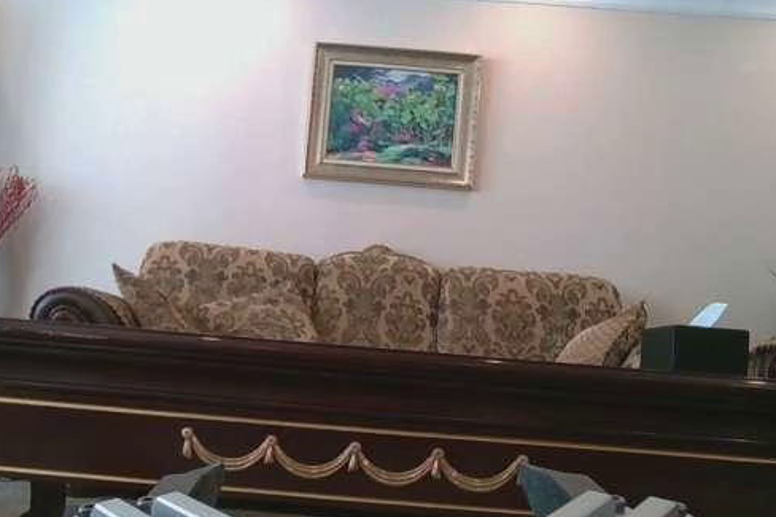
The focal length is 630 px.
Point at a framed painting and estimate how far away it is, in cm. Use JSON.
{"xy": [393, 110], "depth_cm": 298.4}
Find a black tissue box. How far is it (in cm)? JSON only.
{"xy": [673, 349], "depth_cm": 100.1}
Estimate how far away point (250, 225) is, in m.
2.98
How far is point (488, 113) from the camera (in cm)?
298.5
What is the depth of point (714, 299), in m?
2.80
